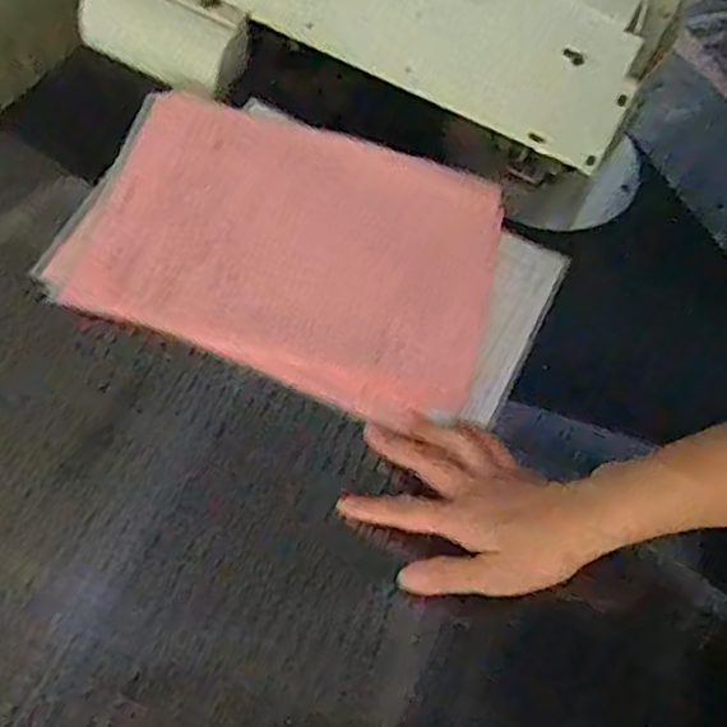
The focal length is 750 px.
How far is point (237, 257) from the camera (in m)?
0.563
